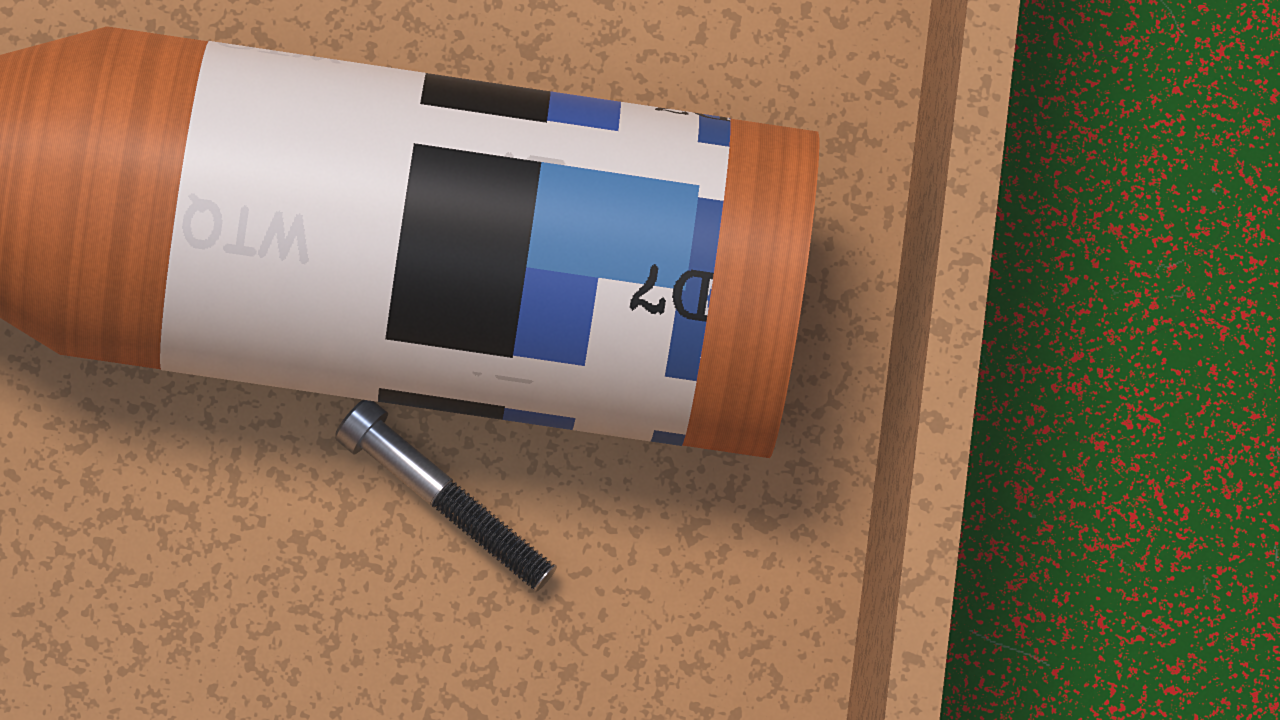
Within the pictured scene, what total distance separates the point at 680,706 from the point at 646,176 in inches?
3.68

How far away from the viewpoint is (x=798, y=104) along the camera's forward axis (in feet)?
3.179

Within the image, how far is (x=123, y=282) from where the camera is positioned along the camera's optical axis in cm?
90.0

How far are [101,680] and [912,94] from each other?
0.584ft

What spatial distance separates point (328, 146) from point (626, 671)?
0.106m

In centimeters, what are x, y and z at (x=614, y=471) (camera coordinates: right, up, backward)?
(-0.4, -1.9, -94.4)

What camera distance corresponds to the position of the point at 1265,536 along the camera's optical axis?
0.952 metres

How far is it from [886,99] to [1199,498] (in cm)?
9.0

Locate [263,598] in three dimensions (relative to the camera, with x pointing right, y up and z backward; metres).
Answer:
(-0.064, -0.040, -0.931)

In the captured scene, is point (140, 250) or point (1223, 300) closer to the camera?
point (140, 250)

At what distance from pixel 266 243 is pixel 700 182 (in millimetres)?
72

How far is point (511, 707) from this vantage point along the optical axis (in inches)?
36.55

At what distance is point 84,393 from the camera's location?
0.941 m

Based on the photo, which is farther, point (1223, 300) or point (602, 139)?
point (1223, 300)

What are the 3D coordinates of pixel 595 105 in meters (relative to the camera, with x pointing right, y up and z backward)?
(-0.007, 0.042, -0.916)

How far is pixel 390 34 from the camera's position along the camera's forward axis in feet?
3.174

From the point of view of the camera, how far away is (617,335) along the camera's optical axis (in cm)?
90.1

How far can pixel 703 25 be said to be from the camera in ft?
3.191

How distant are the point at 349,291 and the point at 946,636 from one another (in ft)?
0.380

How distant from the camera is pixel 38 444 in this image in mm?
937
